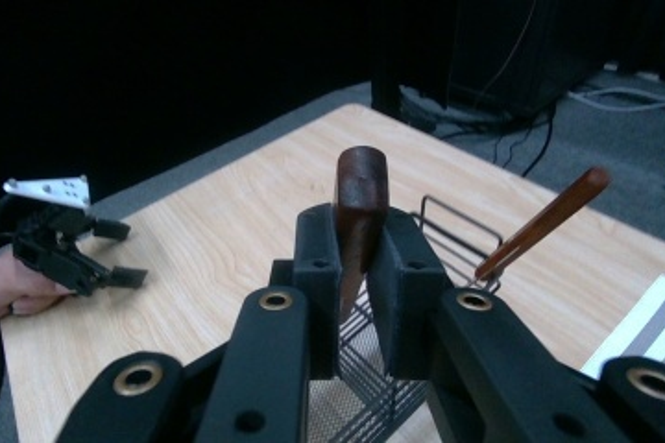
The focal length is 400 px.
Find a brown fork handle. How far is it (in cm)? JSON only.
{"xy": [582, 191], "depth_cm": 19.8}
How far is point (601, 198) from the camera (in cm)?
129.5
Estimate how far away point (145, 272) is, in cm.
46.0
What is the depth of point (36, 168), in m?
1.153
